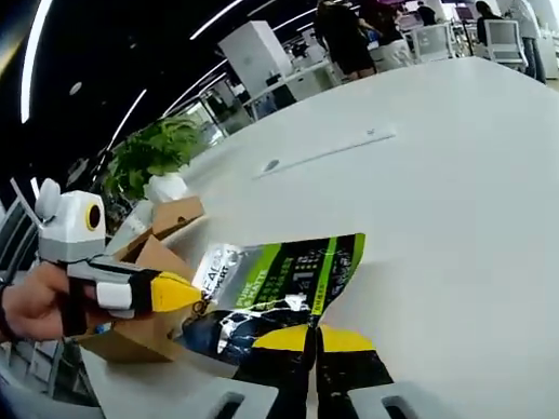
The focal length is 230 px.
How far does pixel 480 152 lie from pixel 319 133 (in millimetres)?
346

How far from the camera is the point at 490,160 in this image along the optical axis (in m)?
0.17

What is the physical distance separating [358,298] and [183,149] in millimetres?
666

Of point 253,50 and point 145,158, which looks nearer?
point 145,158

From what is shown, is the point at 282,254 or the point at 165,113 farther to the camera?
the point at 165,113

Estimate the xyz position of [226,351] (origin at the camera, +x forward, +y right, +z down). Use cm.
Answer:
(13.6, -4.1, 9.9)

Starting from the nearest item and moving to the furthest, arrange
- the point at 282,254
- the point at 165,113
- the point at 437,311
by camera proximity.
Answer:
1. the point at 437,311
2. the point at 282,254
3. the point at 165,113

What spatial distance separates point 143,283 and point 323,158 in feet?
1.07

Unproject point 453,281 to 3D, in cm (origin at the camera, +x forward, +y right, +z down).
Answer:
(12.4, 12.4, 5.2)

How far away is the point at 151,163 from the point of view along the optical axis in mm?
609

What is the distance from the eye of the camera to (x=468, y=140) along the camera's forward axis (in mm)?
212

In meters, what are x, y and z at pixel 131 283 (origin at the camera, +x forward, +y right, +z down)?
(0.157, -0.127, 0.059)

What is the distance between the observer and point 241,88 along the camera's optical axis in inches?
208.63

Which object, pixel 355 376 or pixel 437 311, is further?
pixel 437 311

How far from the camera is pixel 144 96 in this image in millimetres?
4557

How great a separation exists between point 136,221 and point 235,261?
0.73 metres

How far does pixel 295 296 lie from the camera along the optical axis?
0.476 feet

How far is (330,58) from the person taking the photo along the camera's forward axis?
225.8 cm

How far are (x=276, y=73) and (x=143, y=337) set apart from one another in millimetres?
5599

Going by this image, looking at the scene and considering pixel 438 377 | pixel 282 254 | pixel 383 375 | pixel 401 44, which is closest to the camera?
pixel 383 375

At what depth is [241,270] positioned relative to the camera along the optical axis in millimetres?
194

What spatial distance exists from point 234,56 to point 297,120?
5398 millimetres

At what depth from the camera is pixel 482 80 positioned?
1.008 ft
